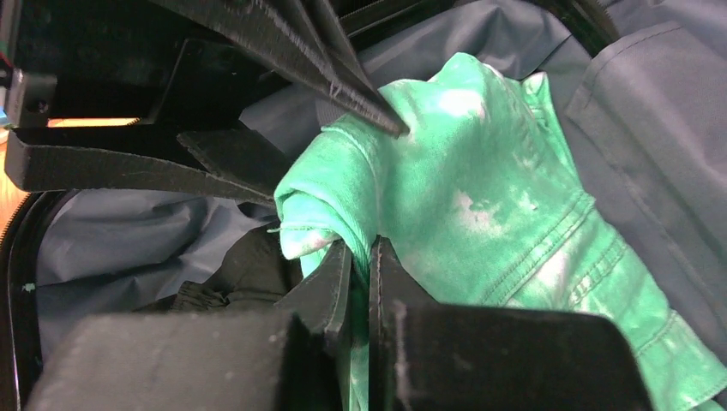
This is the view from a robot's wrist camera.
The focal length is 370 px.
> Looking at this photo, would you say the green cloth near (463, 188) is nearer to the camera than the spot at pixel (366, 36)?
yes
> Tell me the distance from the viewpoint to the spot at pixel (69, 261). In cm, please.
27 cm
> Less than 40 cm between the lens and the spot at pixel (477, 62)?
yes
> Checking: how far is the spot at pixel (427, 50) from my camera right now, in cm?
26 cm
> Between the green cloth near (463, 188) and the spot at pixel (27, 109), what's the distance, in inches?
7 in
